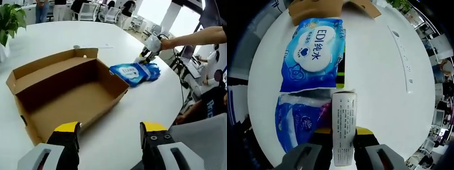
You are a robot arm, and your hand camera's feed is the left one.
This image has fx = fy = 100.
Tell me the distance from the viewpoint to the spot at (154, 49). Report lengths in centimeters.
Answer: ~41.6 centimeters
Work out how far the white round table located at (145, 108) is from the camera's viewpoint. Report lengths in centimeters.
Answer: ~37.3 centimeters
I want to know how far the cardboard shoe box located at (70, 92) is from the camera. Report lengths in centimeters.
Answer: ~30.9 centimeters
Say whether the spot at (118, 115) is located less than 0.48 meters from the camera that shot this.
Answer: yes
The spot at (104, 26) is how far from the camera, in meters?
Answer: ~0.938 meters
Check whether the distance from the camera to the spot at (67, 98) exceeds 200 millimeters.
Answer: yes
